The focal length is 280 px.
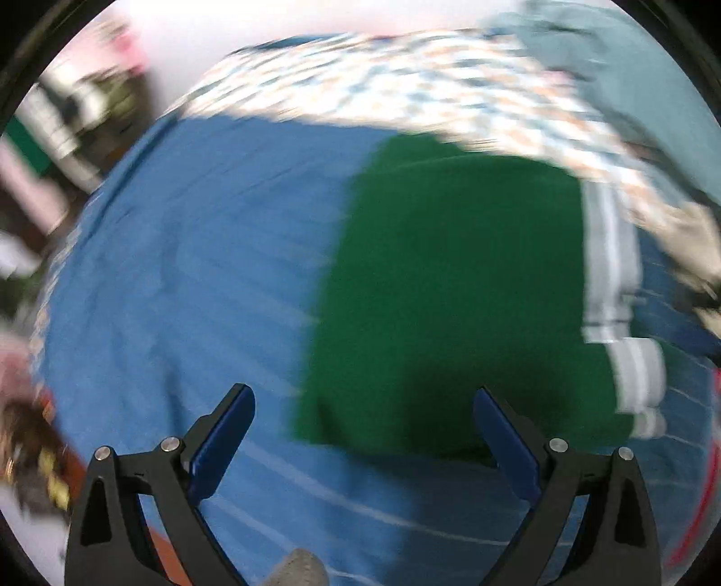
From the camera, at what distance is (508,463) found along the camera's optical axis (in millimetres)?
73

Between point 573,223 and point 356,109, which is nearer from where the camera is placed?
point 573,223

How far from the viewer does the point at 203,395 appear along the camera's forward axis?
0.772 ft

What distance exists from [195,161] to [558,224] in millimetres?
576

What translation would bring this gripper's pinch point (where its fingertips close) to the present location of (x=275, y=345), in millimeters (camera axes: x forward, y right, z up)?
(123, -82, -4)

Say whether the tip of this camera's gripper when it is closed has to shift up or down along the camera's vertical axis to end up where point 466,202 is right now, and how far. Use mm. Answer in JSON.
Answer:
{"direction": "up", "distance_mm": 134}

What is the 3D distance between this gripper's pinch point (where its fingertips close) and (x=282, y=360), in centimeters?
13.9

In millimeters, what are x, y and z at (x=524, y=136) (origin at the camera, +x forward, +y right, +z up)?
(363, 290, 300)

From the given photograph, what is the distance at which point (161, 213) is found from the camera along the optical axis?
35.3 cm

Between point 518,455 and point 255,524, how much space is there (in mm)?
240

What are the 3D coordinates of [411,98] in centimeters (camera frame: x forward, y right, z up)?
(43.5, 10.0, 41.1)

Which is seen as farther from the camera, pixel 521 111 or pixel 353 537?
pixel 521 111

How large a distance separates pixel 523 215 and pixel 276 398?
291mm

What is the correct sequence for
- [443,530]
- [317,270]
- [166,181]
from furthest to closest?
[166,181] > [317,270] > [443,530]

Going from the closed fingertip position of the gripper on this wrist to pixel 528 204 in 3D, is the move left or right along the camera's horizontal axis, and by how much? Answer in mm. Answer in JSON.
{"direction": "right", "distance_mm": 170}

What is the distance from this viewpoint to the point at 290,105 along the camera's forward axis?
455 millimetres

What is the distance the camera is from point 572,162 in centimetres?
33.6

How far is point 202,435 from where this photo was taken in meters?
0.070

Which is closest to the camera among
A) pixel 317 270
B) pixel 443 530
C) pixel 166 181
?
pixel 443 530

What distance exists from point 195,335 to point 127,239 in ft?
0.924

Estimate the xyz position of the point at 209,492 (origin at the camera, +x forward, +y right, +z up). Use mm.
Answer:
(61, -47, -58)

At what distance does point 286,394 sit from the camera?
0.234m

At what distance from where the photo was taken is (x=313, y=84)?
488 mm

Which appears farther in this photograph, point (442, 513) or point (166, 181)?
point (166, 181)

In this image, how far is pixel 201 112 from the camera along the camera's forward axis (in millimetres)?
499

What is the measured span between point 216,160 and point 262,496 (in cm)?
49.9

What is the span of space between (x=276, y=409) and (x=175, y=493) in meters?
0.195
